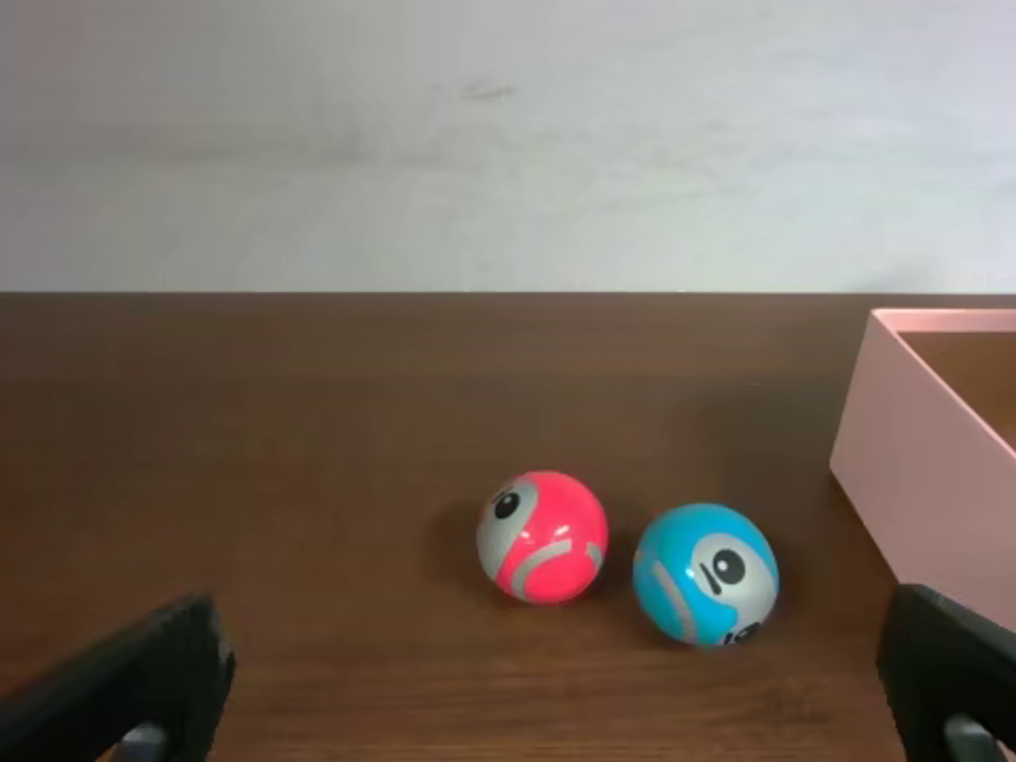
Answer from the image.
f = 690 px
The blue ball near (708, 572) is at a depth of 266 mm.
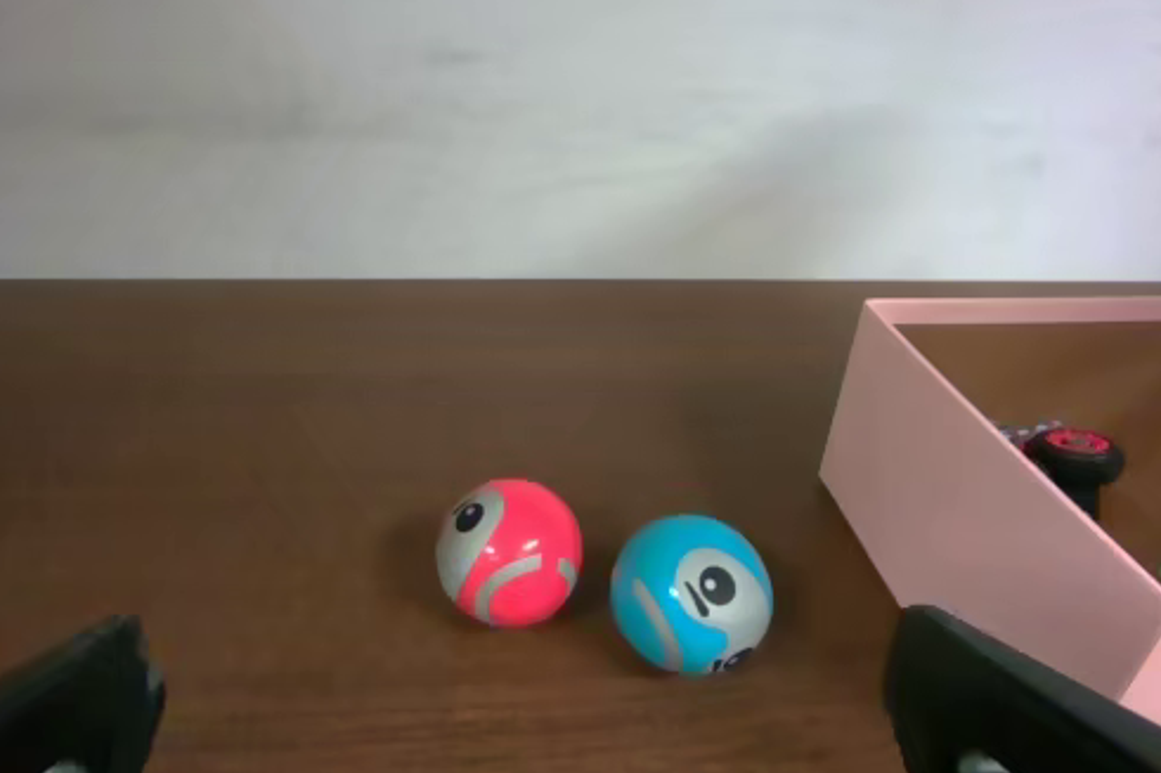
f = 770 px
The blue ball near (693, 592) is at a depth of 267 mm.
